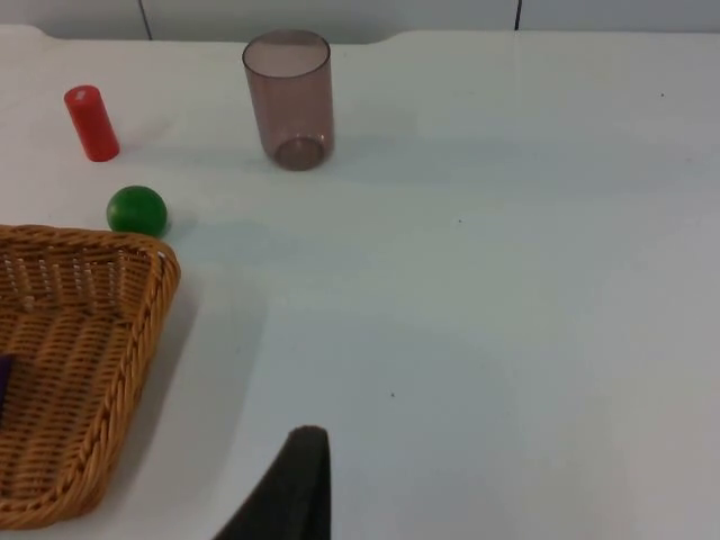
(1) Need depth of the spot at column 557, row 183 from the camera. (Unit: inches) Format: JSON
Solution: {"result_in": 22.7}
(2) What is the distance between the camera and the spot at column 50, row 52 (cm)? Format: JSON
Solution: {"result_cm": 75.5}
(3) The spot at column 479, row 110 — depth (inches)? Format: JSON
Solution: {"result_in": 25.6}
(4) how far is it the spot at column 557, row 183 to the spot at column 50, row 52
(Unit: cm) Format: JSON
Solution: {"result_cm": 56.0}
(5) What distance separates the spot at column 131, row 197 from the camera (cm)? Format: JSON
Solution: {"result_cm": 52.7}
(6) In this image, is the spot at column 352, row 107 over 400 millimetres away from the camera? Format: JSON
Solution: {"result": true}
